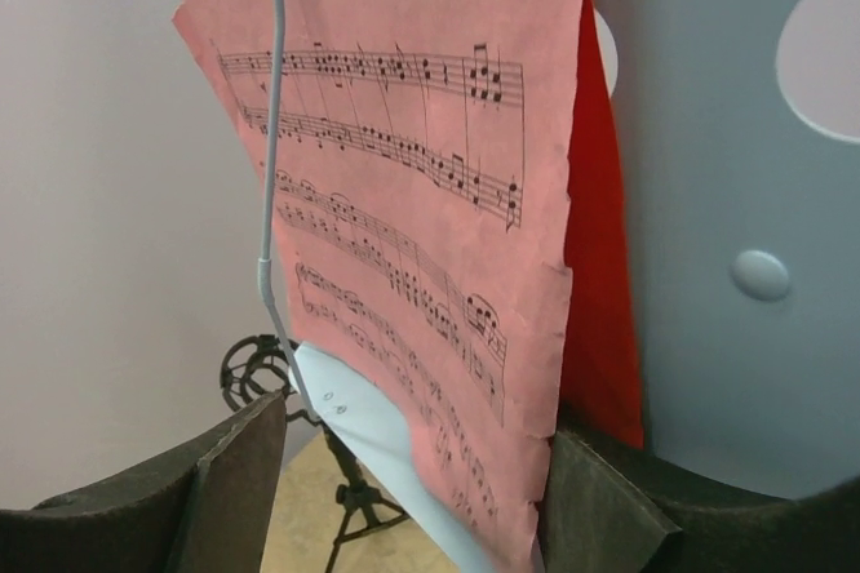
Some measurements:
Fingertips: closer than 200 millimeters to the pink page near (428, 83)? Yes.
